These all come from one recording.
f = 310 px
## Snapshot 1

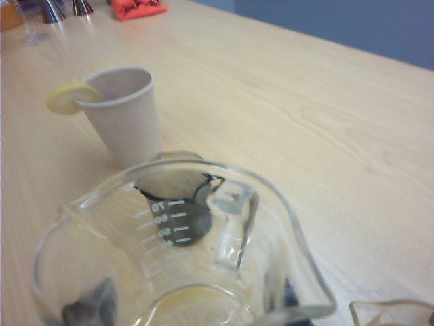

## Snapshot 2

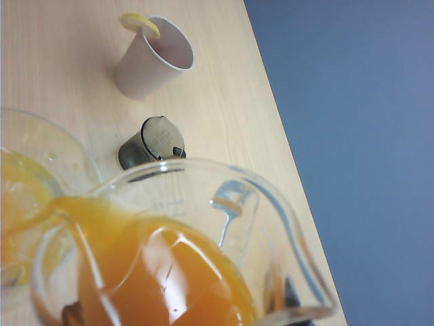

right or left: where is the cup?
left
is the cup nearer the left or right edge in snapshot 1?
left
